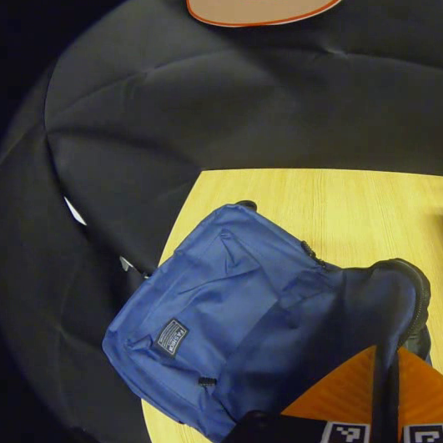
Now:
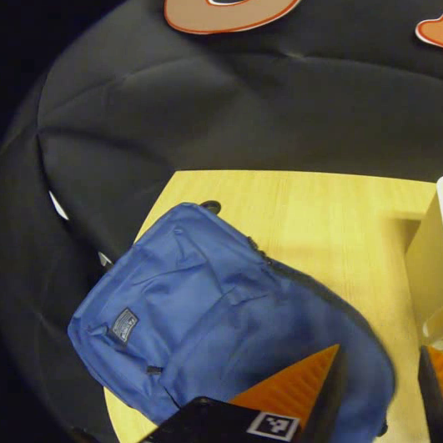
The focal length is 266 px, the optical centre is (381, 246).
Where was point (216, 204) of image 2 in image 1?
[252, 205]
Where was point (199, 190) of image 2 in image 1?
[231, 190]
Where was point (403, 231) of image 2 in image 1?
[442, 227]
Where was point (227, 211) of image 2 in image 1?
[264, 211]
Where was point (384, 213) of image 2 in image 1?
[422, 210]
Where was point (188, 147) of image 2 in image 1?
[216, 146]
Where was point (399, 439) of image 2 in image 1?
out of view
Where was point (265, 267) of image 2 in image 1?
[322, 268]
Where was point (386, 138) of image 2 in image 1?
[423, 136]
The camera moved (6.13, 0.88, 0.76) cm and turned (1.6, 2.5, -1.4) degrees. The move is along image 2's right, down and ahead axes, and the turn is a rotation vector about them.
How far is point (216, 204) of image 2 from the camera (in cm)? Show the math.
In image 1: (252, 205)
Lens distortion: too large to triangulate
Estimated depth ≈ 47.5 cm
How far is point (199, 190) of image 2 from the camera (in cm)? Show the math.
In image 1: (231, 190)
Lens distortion: too large to triangulate
Estimated depth ≈ 48.9 cm
